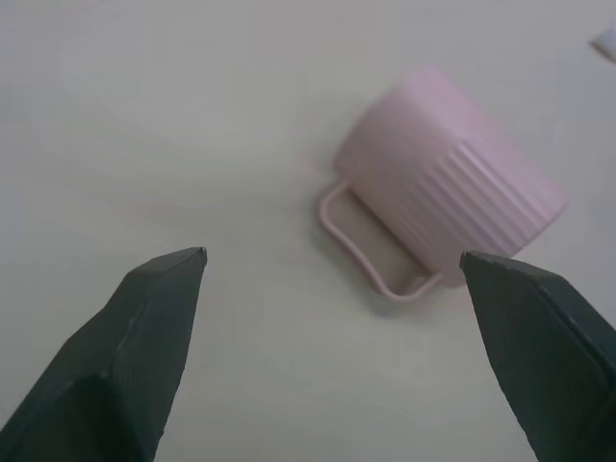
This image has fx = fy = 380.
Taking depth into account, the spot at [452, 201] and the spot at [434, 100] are 5 centimeters apart.
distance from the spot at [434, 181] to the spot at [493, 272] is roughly 10 centimeters
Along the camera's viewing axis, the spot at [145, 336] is 6 centimeters out.
